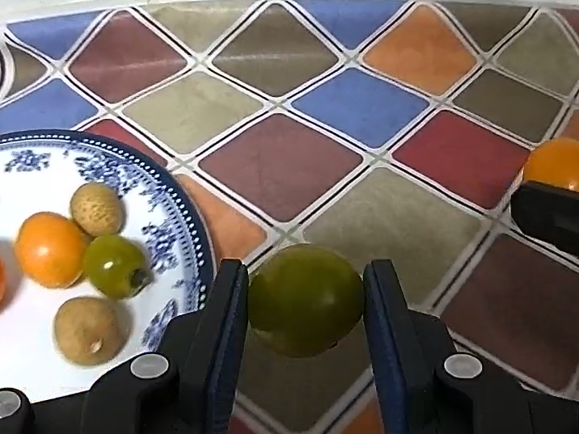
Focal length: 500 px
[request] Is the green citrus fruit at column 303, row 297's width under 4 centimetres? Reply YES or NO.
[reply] YES
